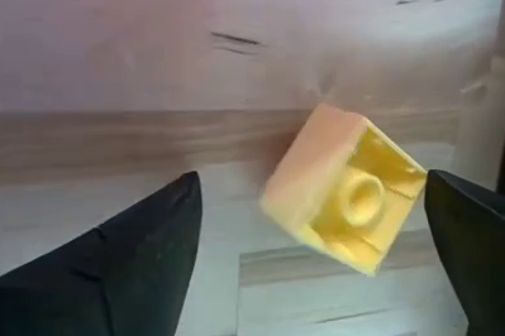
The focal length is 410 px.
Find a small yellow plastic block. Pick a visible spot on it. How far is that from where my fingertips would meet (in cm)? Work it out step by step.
Where the fingertips would meet: pixel (322, 197), depth ~ 10.9 cm
Small yellow plastic block: pixel (346, 182), depth ~ 9.7 cm
Ahead = object depth - fingertip depth = 9.7 - 10.9 = -1.2 cm
Right of the fingertips ~ 0.4 cm
Down from the fingertips ~ -0.5 cm
Straight-line distance = sqrt(ahead**2 + right**2 + down**2) = sqrt((-1.2)**2 + 0.4**2 + (-0.5)**2) = 1.4 cm
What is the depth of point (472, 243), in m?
0.085
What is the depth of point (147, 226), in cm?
7.4
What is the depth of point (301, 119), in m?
0.118
